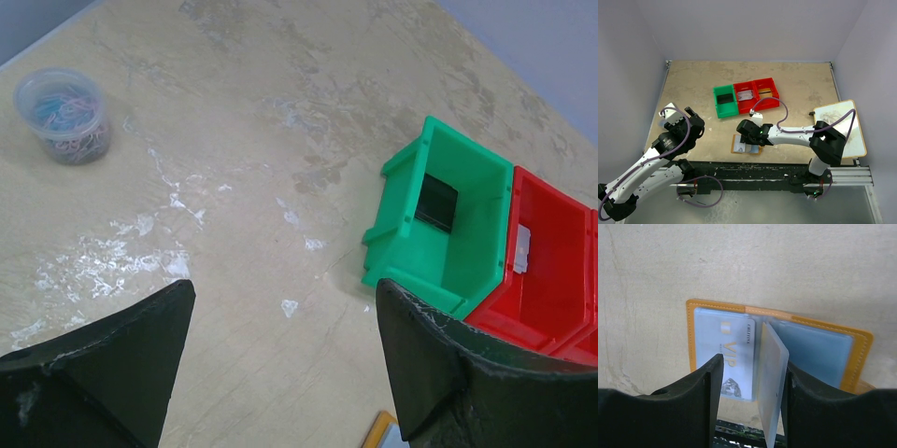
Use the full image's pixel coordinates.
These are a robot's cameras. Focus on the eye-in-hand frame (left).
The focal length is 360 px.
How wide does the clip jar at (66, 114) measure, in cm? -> Around 5.9 centimetres across.
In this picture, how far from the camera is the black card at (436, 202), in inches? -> Close to 17.3 inches.
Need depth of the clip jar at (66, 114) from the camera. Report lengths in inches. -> That's 11.3 inches.
